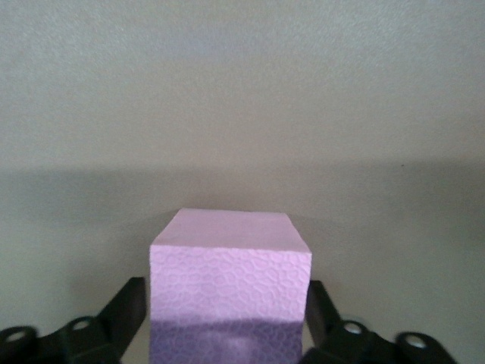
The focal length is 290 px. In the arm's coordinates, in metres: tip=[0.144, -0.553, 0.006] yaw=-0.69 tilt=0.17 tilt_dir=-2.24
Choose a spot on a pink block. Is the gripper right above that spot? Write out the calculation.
Pink block: at (229, 285)
Going straight down, the gripper lands at: (227, 280)
Gap right in the picture ≈ 0.005 m
Gap up in the picture ≈ 0.036 m
Picture right, in the arm's axes = (cos(yaw), sin(yaw)) = (cos(-0.69), sin(-0.69)) = (0.771, -0.637)
Picture up, in the arm's axes = (-sin(yaw), cos(yaw)) = (0.637, 0.771)
Move = gap right * picture right + gap up * picture up = 0.005 * (0.771, -0.637) + 0.036 * (0.637, 0.771) = (0.027, 0.025) m
New position = tip + move = (0.144, -0.553) + (0.027, 0.025) = (0.171, -0.528) m
Distance to move = sqrt(0.027^2 + 0.025^2) = 0.037 m
Lined up (within 0.02 m)? 0.037 >= 0.02, so no
